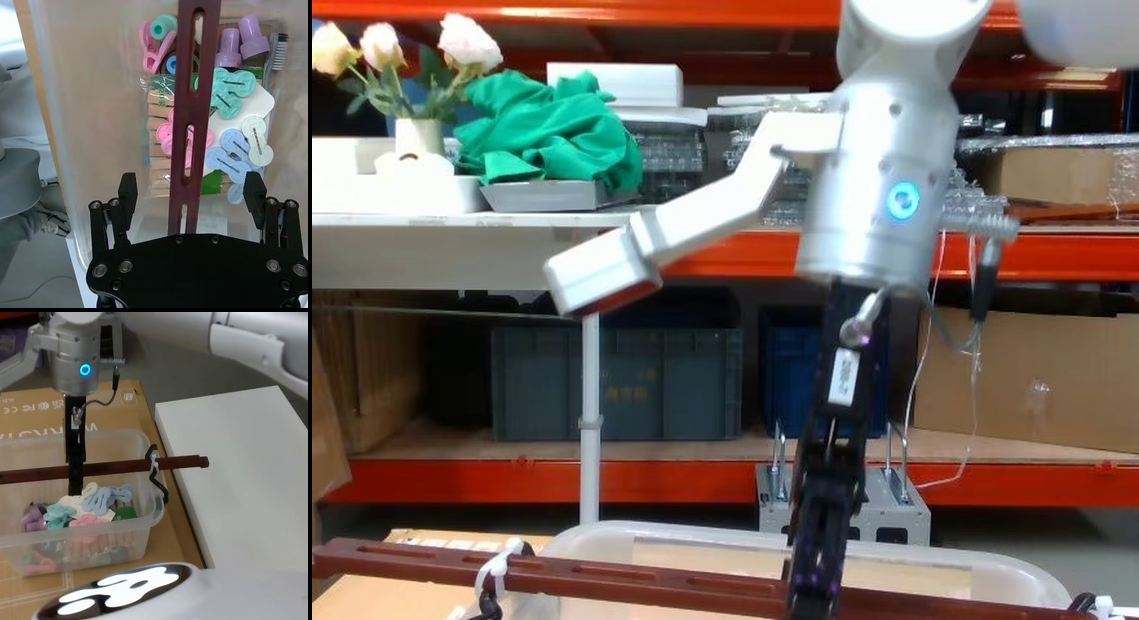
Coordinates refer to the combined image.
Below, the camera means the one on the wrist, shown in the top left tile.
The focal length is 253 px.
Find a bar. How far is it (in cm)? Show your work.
Location: (193, 96)
Endpoints: (174, 116), (208, 118)
Size in pixels = sqrt((208 - 174)^2 + (118 - 116)^2) = 34 px
Real size: about 1.6 cm
Depth = focal length * real size / size in pixels = 253 * 1.6 / 34 = 11.9 cm
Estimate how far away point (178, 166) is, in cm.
13.5
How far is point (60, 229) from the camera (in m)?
1.10
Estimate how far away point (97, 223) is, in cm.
14.4
